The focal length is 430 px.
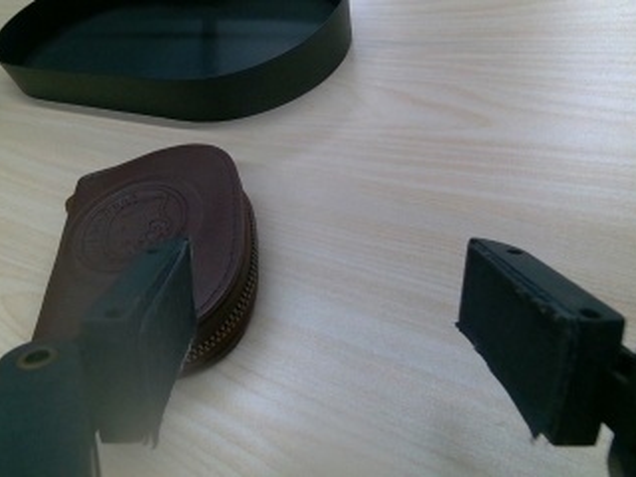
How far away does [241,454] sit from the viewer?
0.142 meters

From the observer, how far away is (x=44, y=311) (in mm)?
161

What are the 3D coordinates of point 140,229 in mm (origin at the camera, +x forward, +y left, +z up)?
(174, 74, 4)

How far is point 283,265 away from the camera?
18.5 cm

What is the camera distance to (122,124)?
27.2cm

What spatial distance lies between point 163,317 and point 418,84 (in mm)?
212

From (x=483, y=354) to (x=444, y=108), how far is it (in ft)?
0.550

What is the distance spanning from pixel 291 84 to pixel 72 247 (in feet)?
0.482

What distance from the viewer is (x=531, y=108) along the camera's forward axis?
21.8 cm

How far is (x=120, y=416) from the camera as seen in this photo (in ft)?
0.227

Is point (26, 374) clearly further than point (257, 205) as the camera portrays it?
No

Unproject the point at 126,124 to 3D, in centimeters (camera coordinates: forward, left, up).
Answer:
(27.1, 12.4, 7.4)

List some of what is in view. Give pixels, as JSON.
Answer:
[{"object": "brown pouch", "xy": [152, 233]}]

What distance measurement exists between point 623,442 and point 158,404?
0.241 ft

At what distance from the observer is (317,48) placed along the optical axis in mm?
246

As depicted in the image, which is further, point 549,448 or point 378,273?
point 378,273

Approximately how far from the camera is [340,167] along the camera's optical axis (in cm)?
21.5
